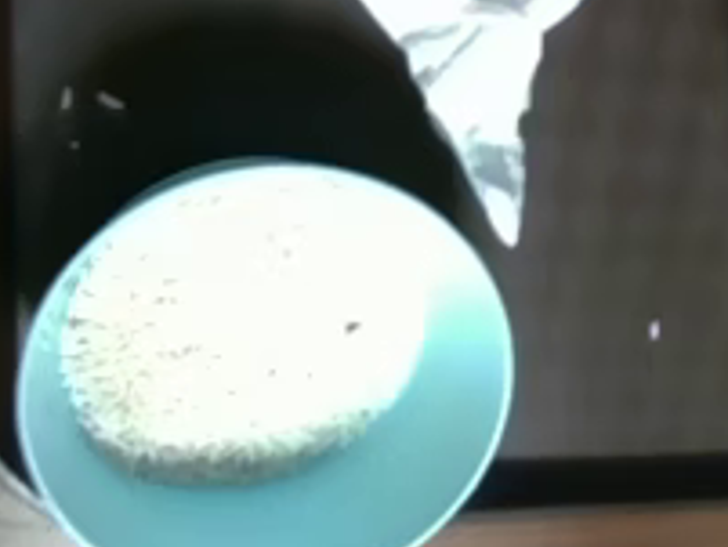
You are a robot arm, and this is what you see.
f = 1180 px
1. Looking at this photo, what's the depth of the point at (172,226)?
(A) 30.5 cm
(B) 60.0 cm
(A) 30.5 cm
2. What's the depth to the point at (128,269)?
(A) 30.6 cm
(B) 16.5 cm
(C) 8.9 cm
(A) 30.6 cm
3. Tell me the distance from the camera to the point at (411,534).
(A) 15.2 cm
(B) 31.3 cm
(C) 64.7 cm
(B) 31.3 cm
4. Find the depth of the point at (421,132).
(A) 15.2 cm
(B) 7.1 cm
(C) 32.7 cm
(C) 32.7 cm
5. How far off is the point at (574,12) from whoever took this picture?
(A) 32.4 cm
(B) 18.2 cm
(A) 32.4 cm
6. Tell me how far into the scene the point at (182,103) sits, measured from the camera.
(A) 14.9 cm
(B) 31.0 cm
(B) 31.0 cm
